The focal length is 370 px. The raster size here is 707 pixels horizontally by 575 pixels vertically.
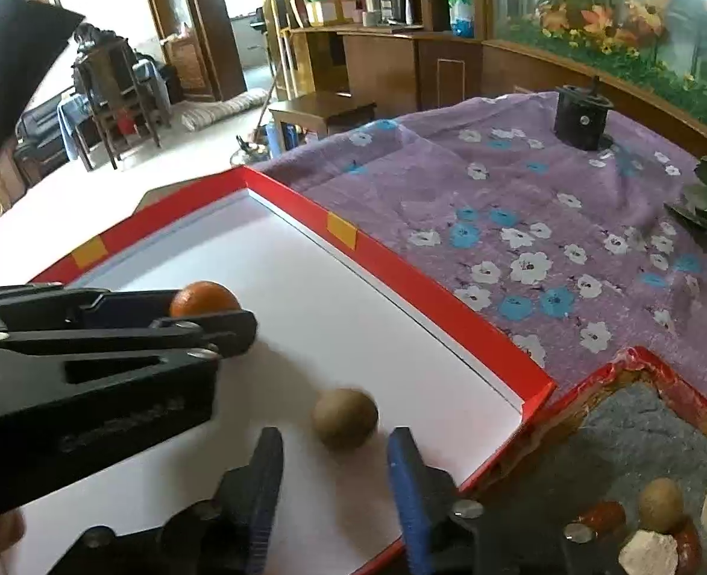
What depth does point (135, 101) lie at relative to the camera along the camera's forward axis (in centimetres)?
236.6

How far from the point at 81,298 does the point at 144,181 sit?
8.030 ft

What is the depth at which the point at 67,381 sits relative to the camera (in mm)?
59

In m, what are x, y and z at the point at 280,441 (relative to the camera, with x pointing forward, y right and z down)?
(0.104, -0.022, 0.046)

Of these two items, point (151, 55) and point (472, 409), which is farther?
point (151, 55)

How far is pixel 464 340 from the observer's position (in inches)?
6.19

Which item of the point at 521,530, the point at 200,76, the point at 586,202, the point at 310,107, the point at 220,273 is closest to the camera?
the point at 521,530

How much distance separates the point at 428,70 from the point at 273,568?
1.49 metres

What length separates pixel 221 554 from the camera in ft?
0.19

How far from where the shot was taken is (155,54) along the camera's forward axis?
340.7 centimetres

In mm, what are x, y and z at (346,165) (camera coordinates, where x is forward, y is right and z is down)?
(309, -5, -105)

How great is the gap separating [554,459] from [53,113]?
15.336 ft

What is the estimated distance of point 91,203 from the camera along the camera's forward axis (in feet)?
6.69

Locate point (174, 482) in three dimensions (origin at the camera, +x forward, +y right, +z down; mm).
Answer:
(121, -72, 76)

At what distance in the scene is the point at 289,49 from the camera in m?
1.71

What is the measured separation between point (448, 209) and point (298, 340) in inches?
5.79

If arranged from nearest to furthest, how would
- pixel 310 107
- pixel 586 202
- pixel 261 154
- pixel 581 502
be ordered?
1. pixel 581 502
2. pixel 586 202
3. pixel 310 107
4. pixel 261 154

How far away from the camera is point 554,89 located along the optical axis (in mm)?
983

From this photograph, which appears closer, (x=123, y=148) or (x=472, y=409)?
(x=472, y=409)

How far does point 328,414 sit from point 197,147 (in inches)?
107.13

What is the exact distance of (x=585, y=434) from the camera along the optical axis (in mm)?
127

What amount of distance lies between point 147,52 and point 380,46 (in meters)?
3.81

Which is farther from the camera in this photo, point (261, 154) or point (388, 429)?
point (261, 154)
